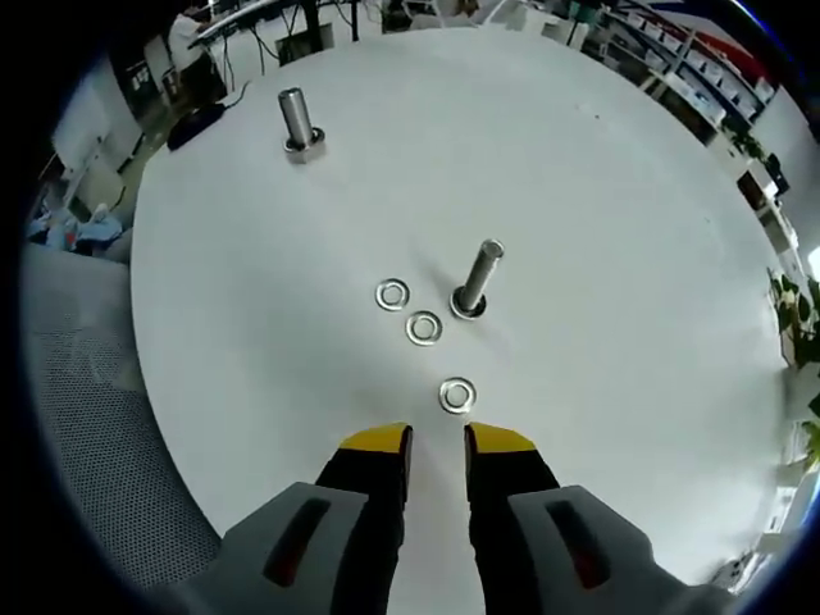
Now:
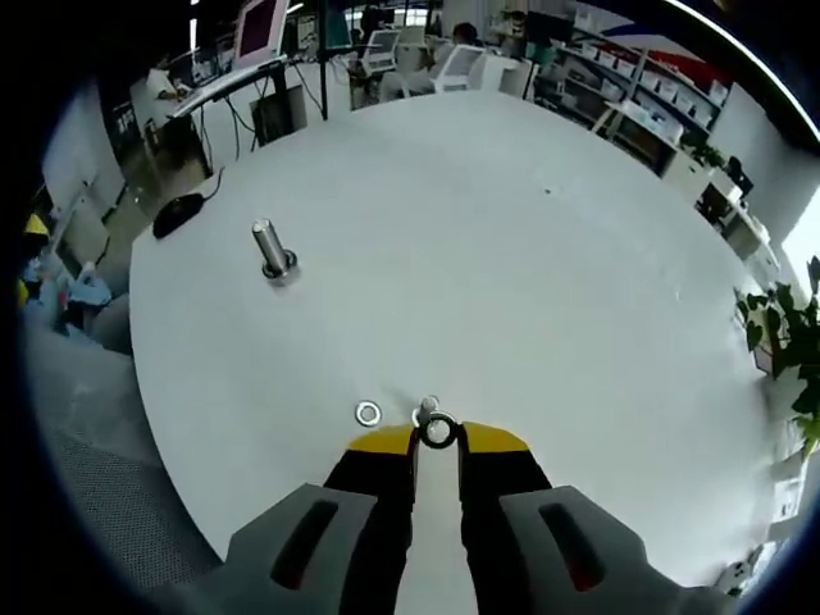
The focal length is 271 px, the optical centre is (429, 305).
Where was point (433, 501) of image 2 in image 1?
[466, 420]
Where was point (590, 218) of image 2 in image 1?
[637, 150]
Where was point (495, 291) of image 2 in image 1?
[546, 185]
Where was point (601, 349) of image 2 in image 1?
[655, 270]
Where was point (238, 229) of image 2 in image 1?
[261, 128]
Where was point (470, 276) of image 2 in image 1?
[520, 166]
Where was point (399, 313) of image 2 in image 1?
[438, 189]
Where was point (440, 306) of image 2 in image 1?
[486, 188]
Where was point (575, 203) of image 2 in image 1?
[623, 134]
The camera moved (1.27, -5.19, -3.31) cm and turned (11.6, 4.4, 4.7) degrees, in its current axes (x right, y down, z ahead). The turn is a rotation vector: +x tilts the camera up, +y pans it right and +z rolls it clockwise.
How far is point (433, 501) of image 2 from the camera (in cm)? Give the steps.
Match in image 1: (466, 420)
Lens distortion: too large to triangulate
Estimated depth ≈ 15.2 cm
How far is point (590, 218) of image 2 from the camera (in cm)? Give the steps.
Match in image 1: (637, 150)
Lens distortion: too large to triangulate
Estimated depth ≈ 33.8 cm
